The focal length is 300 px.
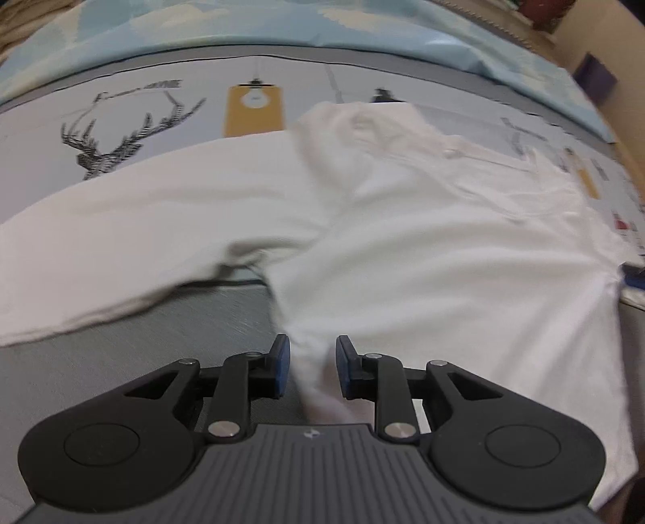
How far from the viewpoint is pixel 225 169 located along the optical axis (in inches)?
9.92

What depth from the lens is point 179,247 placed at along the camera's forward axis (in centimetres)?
21.7

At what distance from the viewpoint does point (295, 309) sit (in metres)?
0.189

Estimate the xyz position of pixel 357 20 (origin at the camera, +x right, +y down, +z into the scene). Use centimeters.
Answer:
(7.5, -44.7, 39.4)

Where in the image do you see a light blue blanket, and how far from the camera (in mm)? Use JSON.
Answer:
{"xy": [241, 24], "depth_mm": 347}

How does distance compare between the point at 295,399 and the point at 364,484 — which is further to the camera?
the point at 295,399

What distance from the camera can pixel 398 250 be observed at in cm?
20.9

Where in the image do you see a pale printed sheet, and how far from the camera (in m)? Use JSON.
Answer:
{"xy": [120, 120], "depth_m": 0.265}

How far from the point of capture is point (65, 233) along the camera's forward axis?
0.680 ft

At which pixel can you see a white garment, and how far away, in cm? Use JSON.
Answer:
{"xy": [403, 250], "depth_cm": 21.0}

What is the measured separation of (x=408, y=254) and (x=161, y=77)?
0.381 m

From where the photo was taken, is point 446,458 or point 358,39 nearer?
point 446,458

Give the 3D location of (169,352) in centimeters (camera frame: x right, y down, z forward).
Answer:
(-10.4, 5.8, 19.2)

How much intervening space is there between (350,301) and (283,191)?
0.112 metres

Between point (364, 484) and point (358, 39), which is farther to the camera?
point (358, 39)

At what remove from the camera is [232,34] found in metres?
0.337

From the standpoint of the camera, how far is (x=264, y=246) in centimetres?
21.5

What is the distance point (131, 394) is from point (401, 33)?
61.5 centimetres

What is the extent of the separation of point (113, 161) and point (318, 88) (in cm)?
25.6

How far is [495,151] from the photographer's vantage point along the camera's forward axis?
13.46 inches

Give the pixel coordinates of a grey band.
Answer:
[120,362]
